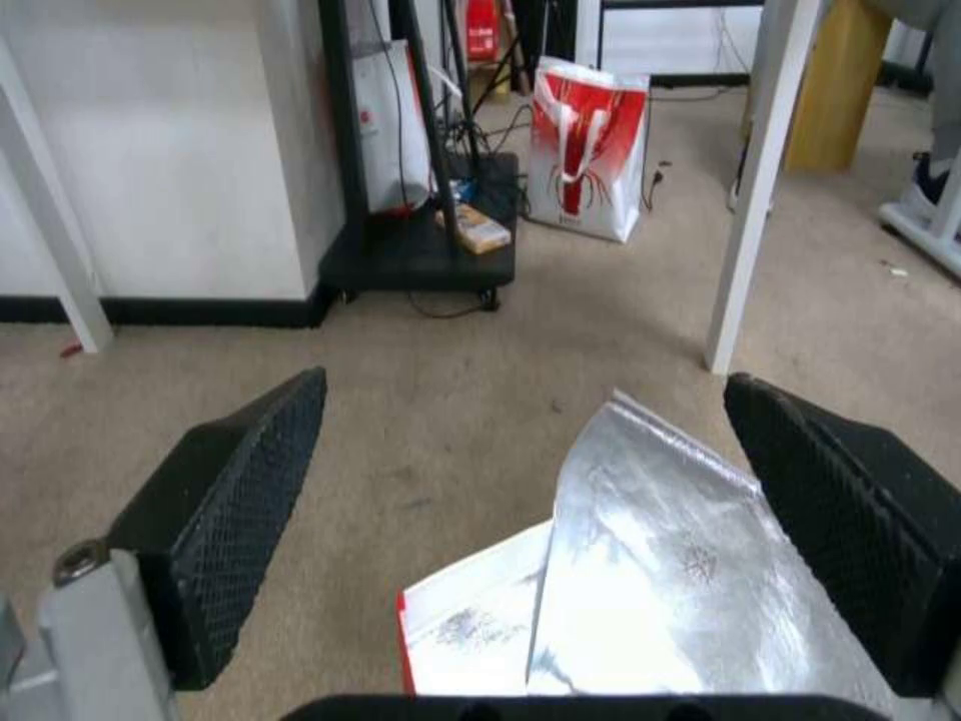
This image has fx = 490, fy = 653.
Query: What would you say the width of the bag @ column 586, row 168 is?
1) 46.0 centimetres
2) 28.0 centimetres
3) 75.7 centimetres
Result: 2) 28.0 centimetres
